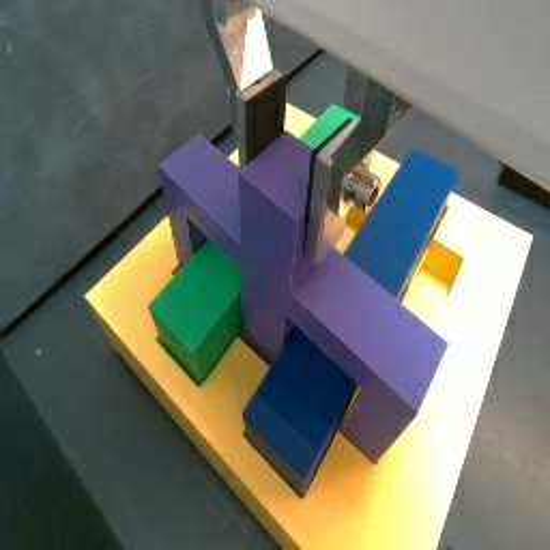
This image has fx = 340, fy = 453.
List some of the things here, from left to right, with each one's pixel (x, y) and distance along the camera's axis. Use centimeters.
1. green block: [196, 316], 18.5 cm
2. blue block: [295, 413], 15.6 cm
3. green block: [336, 117], 27.6 cm
4. blue block: [389, 243], 20.9 cm
5. yellow board: [465, 291], 22.4 cm

